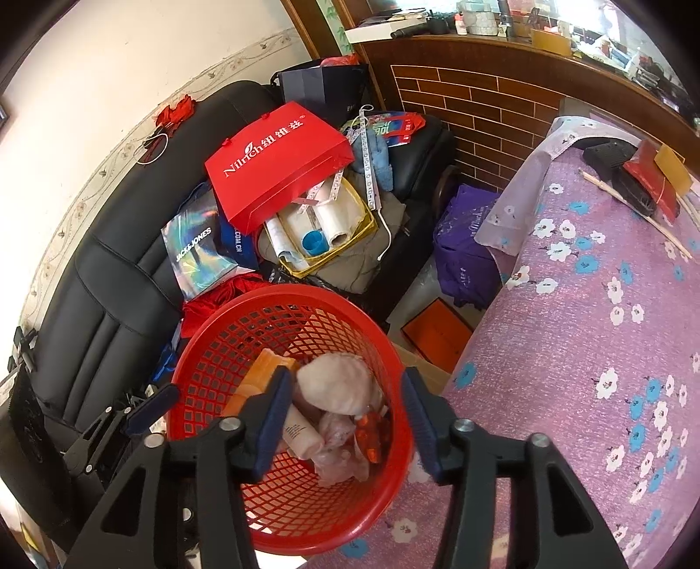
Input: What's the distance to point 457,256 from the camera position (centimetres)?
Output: about 78.0 cm
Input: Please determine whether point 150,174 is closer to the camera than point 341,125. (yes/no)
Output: yes
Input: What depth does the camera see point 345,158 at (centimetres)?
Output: about 61.4 cm
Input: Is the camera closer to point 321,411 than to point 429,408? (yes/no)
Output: no
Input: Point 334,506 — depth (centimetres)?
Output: about 18.3 cm
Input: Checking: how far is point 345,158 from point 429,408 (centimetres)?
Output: about 66.6 cm
